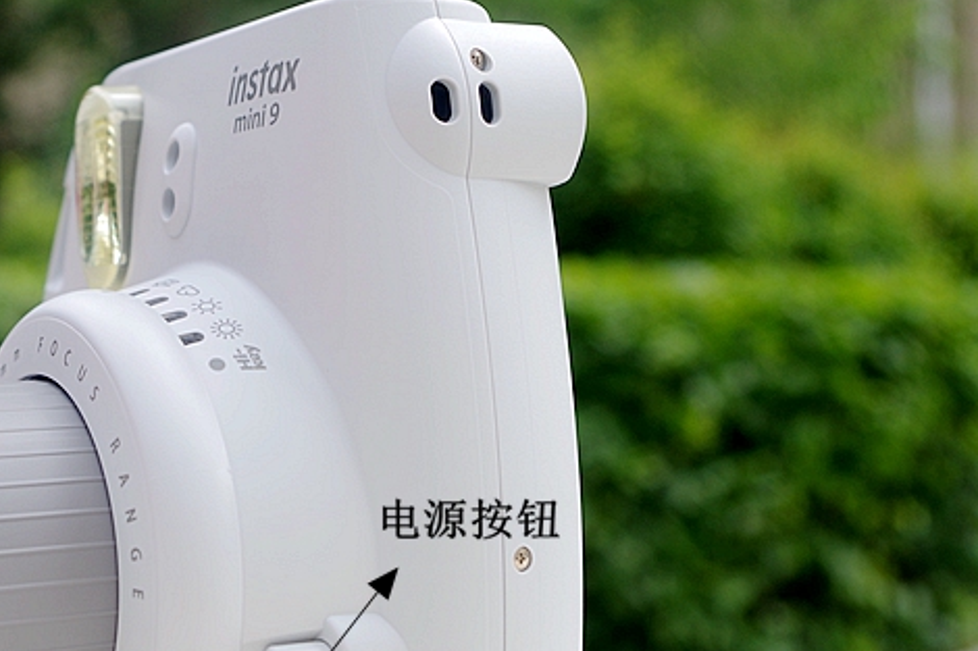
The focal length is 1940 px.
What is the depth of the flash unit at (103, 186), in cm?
29.7
